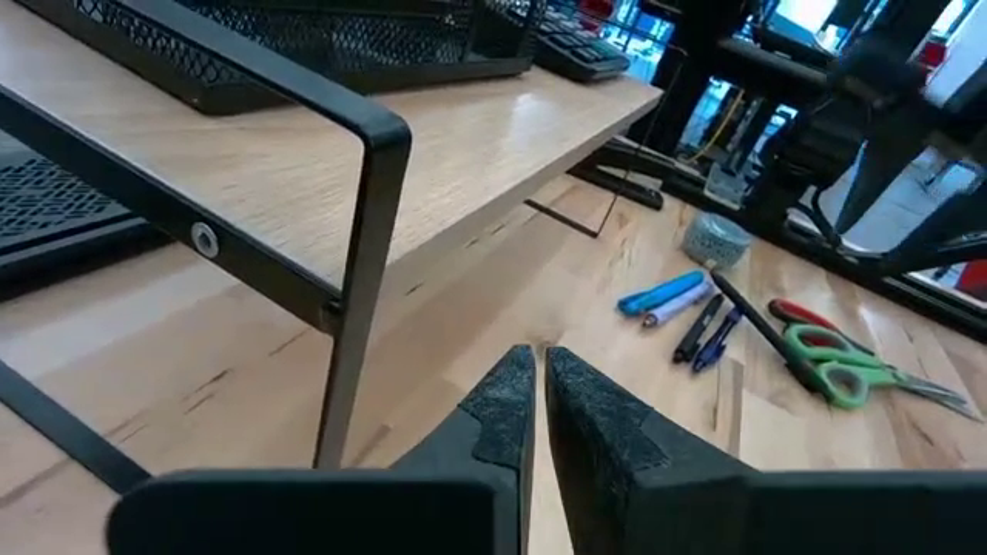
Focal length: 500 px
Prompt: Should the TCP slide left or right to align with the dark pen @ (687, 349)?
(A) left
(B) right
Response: (B)

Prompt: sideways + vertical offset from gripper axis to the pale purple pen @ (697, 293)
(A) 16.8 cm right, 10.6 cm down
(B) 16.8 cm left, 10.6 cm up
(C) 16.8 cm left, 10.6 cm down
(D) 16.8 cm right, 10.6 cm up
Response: (A)

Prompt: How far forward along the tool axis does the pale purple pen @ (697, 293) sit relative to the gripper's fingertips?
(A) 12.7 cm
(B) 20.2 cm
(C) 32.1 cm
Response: (C)

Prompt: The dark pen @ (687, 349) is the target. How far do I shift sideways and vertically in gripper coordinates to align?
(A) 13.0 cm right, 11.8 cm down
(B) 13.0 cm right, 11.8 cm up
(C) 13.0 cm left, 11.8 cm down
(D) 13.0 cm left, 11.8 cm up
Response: (A)

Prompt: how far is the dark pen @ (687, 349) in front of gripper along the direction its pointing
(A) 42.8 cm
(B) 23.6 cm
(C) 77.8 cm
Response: (B)

